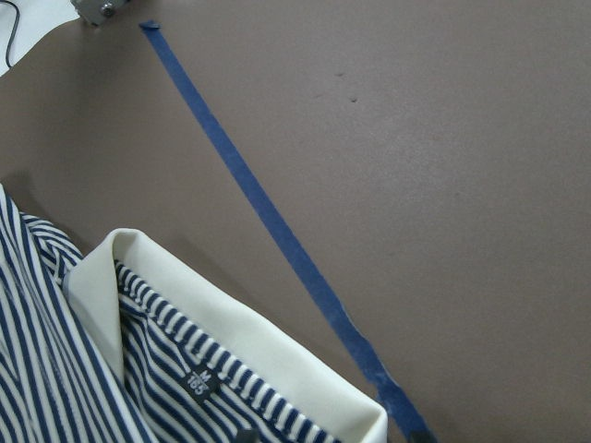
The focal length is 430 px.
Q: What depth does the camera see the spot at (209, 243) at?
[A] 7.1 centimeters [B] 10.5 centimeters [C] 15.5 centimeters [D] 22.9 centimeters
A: [D] 22.9 centimeters
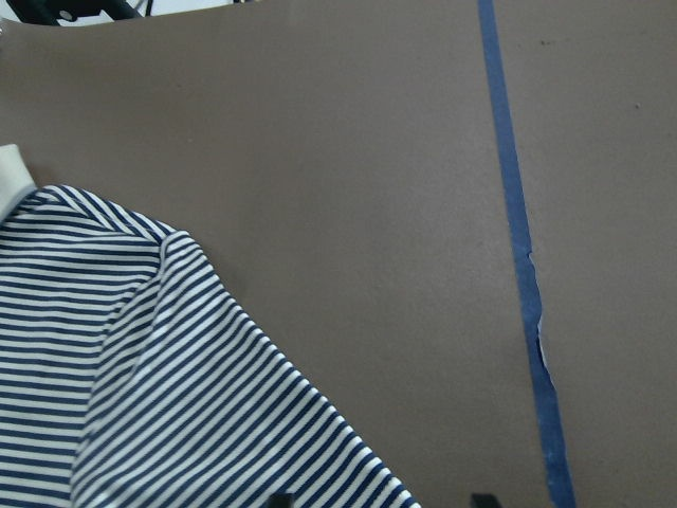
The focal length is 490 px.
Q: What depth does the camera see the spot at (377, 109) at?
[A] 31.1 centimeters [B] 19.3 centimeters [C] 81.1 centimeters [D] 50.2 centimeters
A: [A] 31.1 centimeters
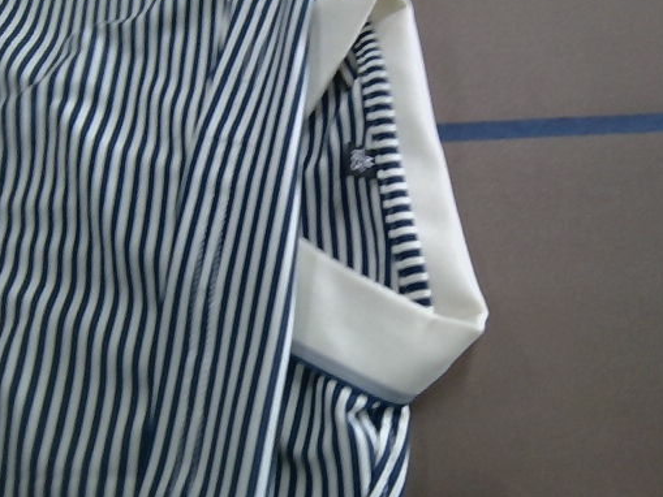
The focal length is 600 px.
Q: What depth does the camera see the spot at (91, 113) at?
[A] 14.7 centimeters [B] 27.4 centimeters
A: [B] 27.4 centimeters
